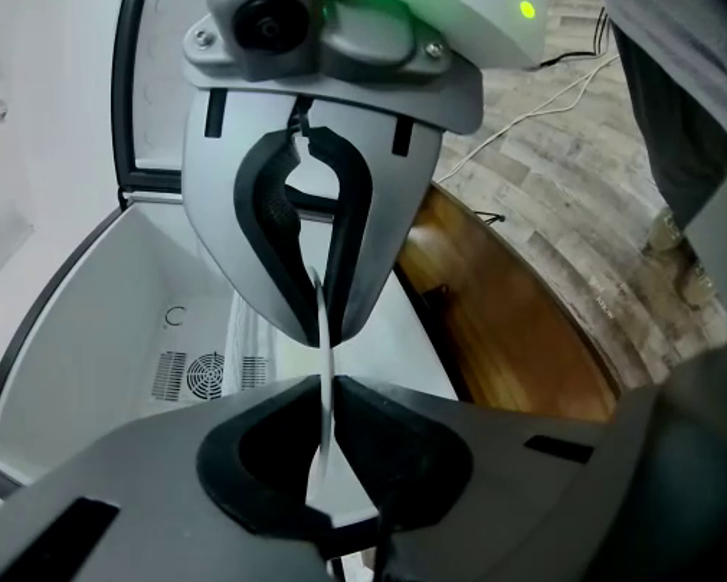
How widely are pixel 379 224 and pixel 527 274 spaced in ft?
0.688

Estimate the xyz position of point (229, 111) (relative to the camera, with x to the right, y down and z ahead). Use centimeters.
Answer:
(-5.0, -7.0, 5.8)

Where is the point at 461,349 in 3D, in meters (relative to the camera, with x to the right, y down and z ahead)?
(0.129, 0.076, 0.279)

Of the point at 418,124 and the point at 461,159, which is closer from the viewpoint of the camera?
the point at 418,124

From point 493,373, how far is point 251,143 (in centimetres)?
30.1

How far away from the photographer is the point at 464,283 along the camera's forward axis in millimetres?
286

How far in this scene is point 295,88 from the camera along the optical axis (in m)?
0.058

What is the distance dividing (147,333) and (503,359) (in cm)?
54.9

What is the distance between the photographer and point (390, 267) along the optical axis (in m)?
0.105

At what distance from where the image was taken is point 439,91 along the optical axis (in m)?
0.069

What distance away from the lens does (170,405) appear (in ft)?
0.829

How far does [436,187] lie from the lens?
1.073 ft

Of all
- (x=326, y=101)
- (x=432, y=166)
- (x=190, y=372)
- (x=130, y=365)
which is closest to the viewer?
(x=326, y=101)

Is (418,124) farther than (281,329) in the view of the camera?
No

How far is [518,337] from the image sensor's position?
0.712ft

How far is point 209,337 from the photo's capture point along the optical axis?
0.353 meters

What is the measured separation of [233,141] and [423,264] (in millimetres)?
319

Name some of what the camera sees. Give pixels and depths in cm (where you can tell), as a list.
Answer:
- brown wooden tabletop (498, 323): 24.0 cm
- open white cooler box (95, 323)
- round fan grille (206, 373): 31.2 cm
